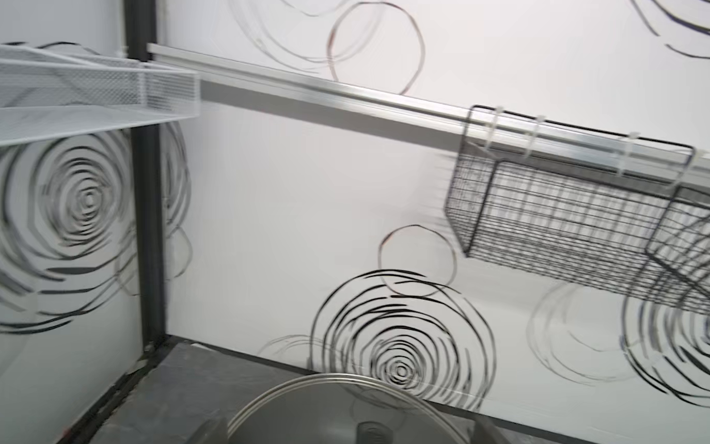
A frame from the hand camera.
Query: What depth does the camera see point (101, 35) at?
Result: 39.9 cm
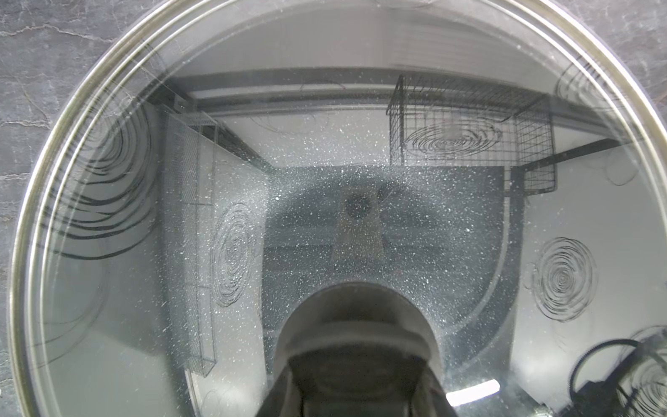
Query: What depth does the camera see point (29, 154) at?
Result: 25.1 cm
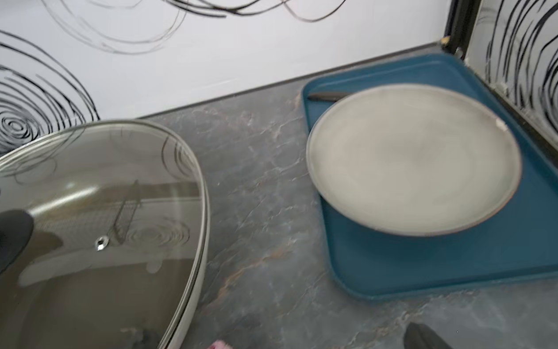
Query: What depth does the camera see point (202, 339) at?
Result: 26.0 cm
